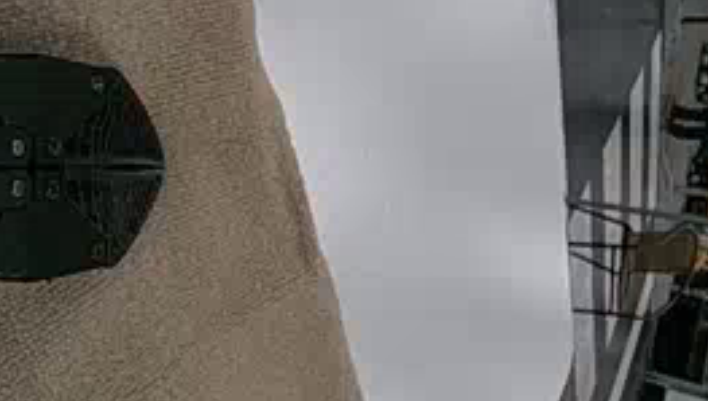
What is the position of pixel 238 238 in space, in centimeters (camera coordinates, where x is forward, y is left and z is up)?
(22.0, 4.3, -1.4)

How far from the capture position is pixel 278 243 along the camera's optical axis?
23.7cm

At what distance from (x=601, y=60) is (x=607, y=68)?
194mm

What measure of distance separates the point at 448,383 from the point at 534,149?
225mm

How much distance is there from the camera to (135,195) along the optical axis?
17.3 centimetres

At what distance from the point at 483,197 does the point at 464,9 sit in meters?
0.146

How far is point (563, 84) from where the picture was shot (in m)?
3.458

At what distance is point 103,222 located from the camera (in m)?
0.163

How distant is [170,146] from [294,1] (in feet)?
0.313

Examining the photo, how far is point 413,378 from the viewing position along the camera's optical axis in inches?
15.62

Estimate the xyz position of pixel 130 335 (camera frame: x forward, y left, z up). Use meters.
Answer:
(0.189, 0.072, -0.043)

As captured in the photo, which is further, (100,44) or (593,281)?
(593,281)

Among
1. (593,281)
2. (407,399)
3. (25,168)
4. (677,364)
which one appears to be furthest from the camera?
(677,364)

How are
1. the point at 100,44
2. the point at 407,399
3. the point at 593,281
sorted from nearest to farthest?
the point at 100,44
the point at 407,399
the point at 593,281

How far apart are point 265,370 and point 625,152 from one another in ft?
17.599

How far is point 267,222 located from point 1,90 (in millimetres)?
112

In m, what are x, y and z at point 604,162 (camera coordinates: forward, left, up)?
(4.488, -1.929, 0.293)

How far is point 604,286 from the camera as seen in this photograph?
192.37 inches

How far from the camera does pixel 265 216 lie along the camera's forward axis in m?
0.228

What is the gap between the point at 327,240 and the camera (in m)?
0.293

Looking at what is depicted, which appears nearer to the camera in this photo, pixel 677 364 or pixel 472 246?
pixel 472 246

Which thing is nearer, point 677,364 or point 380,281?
point 380,281

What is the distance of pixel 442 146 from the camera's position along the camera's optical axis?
0.385 metres
